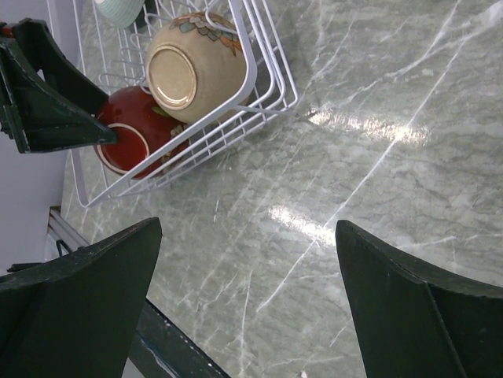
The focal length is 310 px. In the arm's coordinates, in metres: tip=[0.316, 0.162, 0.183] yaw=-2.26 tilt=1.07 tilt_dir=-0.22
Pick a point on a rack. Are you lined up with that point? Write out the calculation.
Rack: pixel (253, 75)
Spot straight below the gripper: (371, 210)
Offset right in the image: about -0.043 m
Offset up in the image: about 0.099 m
Image right, in the arm's axes = (cos(yaw), sin(yaw)) = (cos(-2.26), sin(-2.26)) = (-0.636, -0.772)
Image up, in the arm's axes = (-sin(yaw), cos(yaw)) = (0.772, -0.636)
Move = offset right * image right + offset up * image up = -0.043 * (-0.636, -0.772) + 0.099 * (0.772, -0.636) = (0.104, -0.030) m
New position = tip + move = (0.316, 0.162) + (0.104, -0.030) = (0.420, 0.132) m
Length of the move = sqrt(0.104^2 + (-0.030)^2) = 0.108 m
Lined up (within 0.02 m)? 0.108 >= 0.02, so no
